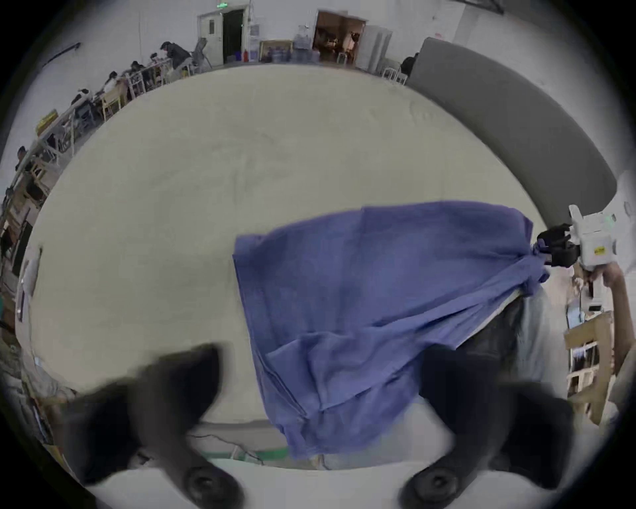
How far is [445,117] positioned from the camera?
0.62 m
